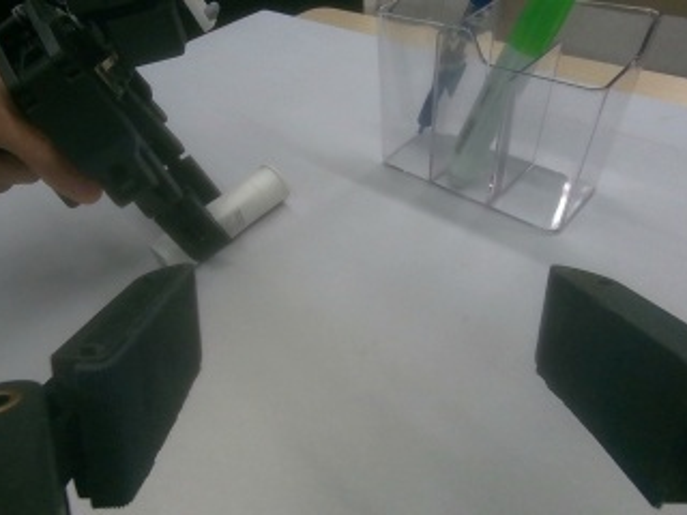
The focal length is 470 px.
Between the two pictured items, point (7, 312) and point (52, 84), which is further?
point (7, 312)

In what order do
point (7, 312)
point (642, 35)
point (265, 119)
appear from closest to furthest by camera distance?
point (642, 35) → point (7, 312) → point (265, 119)

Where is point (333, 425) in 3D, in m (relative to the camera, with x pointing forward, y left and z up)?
(0.196, 0.004, -0.071)

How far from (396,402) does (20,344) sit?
19.6 cm

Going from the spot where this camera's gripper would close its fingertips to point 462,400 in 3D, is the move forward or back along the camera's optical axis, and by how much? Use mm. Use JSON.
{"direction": "forward", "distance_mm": 88}

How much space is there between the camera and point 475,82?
0.790 ft

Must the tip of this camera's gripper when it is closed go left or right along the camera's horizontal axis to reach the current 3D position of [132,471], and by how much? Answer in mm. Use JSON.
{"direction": "left", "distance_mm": 35}

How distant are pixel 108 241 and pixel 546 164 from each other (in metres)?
0.260

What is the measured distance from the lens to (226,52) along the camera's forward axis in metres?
0.501

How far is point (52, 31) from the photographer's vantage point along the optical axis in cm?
17.7

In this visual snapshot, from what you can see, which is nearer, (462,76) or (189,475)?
(189,475)

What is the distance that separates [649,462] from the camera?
0.240 ft

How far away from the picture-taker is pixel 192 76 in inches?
18.25

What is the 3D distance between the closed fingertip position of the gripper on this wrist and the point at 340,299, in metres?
0.134

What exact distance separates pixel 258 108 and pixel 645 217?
29.9 cm

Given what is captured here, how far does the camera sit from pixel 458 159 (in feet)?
0.915

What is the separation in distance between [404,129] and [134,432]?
260mm

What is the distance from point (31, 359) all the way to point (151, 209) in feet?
0.330

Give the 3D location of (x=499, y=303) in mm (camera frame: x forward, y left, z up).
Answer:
(236, -77, -23)

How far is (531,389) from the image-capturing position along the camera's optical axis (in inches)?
7.94

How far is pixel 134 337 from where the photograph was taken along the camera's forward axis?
68 millimetres

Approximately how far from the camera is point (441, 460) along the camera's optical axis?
184 millimetres

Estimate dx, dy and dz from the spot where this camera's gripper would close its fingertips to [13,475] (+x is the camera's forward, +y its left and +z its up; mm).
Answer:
(-67, 38, -16)

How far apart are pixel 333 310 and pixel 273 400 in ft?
0.184

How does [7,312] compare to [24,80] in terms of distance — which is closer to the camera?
[24,80]

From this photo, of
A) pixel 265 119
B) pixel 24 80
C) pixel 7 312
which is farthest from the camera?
pixel 265 119

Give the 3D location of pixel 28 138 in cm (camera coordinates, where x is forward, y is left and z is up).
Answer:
(19.5, 13.6, 5.2)
